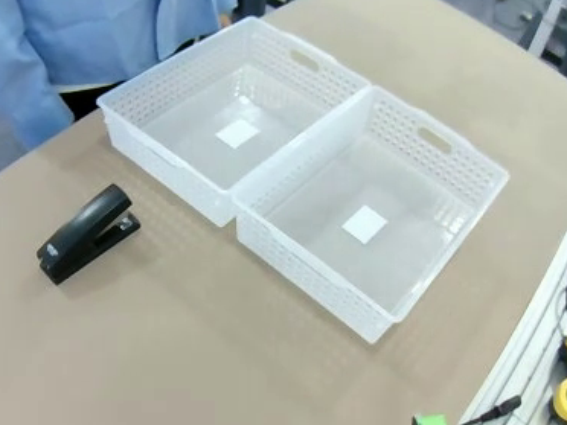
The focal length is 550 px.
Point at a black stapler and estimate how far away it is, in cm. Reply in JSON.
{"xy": [101, 224], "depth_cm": 56.7}
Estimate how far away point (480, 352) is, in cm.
56.9
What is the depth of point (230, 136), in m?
0.710
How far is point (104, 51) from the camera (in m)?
0.713
